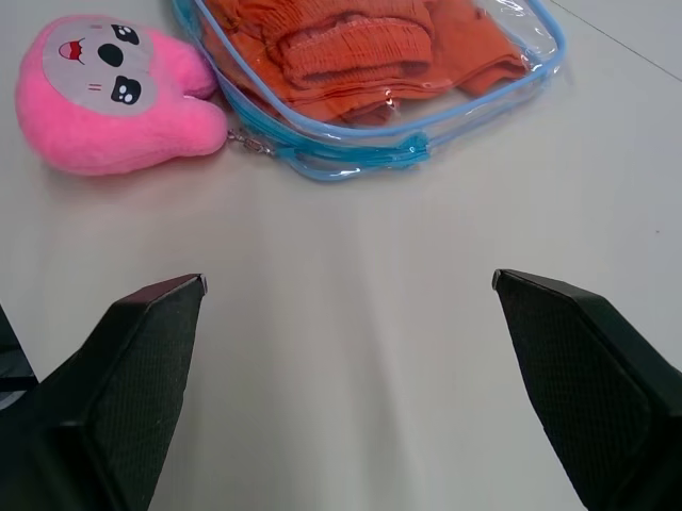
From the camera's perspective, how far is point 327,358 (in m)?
0.18

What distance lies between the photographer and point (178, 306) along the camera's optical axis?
0.08m

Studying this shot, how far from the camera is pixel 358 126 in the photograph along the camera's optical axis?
0.23 m

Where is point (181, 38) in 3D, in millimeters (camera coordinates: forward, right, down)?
(272, -100, -142)

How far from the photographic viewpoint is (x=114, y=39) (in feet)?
0.66

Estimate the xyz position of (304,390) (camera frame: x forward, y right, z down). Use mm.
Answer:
(175, -13, 56)

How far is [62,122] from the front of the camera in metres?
0.18

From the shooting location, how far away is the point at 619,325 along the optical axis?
0.222 feet

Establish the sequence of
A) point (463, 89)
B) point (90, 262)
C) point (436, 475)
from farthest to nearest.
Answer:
1. point (463, 89)
2. point (90, 262)
3. point (436, 475)

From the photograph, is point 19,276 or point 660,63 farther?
point 660,63

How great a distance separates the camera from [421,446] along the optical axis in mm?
164

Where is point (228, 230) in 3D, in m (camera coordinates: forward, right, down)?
(0.213, -0.054, -0.013)

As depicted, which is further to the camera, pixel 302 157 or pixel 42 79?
pixel 302 157

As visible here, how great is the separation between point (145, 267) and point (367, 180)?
0.12 m

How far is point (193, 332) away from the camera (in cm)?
9.3

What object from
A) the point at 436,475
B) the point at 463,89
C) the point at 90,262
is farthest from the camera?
the point at 463,89

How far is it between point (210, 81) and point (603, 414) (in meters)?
0.24

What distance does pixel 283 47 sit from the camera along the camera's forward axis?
234 mm

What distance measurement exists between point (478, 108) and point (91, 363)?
9.26 inches

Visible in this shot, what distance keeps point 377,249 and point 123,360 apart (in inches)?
6.20

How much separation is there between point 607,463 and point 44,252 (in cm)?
22.9

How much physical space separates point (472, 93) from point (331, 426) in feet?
0.67
